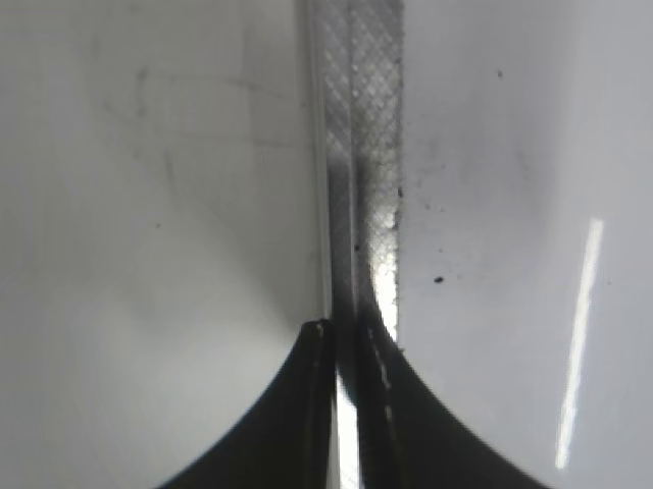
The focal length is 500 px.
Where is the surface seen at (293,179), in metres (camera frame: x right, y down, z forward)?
(-0.007, -0.010, 0.106)

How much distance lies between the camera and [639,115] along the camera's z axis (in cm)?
11.9

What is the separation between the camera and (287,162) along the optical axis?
0.343 ft

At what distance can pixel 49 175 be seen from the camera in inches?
4.14

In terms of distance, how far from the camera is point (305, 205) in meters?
0.108

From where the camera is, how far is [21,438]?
0.415 feet

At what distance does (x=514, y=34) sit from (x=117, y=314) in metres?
0.106

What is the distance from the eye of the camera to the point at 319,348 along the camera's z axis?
10.1cm

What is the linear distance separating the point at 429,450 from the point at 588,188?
79 millimetres

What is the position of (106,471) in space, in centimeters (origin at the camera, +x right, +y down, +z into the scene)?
(-5.8, 6.4, 13.4)

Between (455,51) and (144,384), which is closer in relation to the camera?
(455,51)

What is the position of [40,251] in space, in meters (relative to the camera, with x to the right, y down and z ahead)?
(-0.062, 0.005, 0.110)

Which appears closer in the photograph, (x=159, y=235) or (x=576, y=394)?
(x=159, y=235)

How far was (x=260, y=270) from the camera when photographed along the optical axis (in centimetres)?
11.7

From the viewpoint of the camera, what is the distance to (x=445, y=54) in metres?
0.100

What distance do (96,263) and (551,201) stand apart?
4.08 inches

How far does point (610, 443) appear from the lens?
0.154 meters

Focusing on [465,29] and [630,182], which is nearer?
[465,29]

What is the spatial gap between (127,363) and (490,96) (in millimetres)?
104

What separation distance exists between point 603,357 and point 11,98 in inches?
6.19
